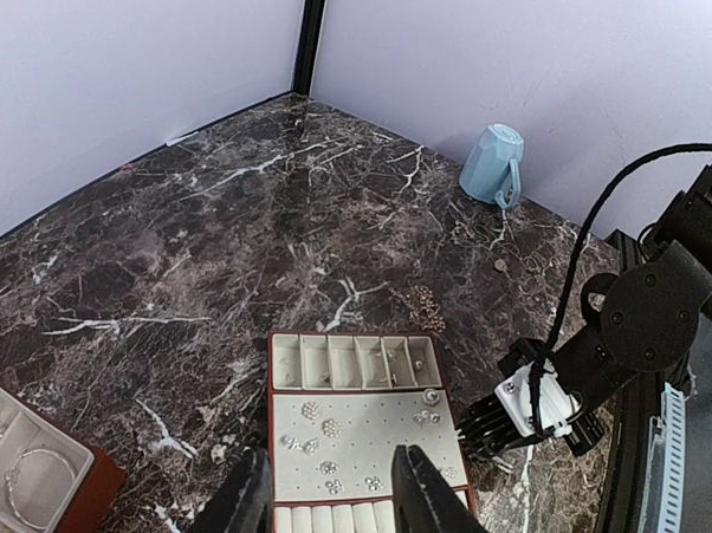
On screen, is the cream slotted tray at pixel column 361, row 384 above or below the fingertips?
above
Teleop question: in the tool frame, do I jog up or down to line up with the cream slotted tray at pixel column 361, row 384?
down
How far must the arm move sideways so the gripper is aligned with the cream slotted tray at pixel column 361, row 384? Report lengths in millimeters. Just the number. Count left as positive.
-28
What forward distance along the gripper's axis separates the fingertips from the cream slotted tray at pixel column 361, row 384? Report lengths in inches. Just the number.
7.6
